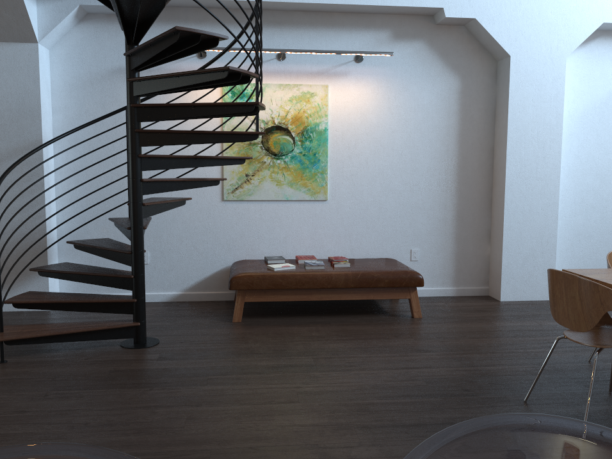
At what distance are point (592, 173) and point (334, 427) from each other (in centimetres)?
479

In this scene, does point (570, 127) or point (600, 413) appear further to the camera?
point (570, 127)

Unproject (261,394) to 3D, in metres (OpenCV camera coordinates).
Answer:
(-0.27, 1.01, 3.47)

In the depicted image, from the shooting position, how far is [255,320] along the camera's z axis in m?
5.21

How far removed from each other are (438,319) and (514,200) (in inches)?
63.5

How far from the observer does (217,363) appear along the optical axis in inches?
159

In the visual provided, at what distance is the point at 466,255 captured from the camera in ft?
20.5

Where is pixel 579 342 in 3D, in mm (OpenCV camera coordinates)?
(1479, 612, 3066)

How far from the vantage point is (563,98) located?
19.3 feet

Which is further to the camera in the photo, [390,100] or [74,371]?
[390,100]

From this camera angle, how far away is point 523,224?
598 centimetres

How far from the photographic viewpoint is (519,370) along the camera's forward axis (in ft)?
12.9

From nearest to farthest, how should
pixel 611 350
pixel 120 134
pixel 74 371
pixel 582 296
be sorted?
pixel 582 296
pixel 74 371
pixel 611 350
pixel 120 134

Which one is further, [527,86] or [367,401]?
[527,86]

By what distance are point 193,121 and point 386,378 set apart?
3.37 meters

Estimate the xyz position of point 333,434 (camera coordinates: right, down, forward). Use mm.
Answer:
(145, 1067, 2951)

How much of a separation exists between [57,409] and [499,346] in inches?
126

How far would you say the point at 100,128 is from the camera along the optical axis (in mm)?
5712

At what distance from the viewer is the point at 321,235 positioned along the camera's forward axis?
239 inches

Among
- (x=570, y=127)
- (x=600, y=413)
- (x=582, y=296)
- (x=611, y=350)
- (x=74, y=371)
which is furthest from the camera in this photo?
(x=570, y=127)

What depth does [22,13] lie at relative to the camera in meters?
5.05

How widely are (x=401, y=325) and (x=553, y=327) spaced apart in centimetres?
134

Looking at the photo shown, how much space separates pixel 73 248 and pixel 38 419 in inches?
117
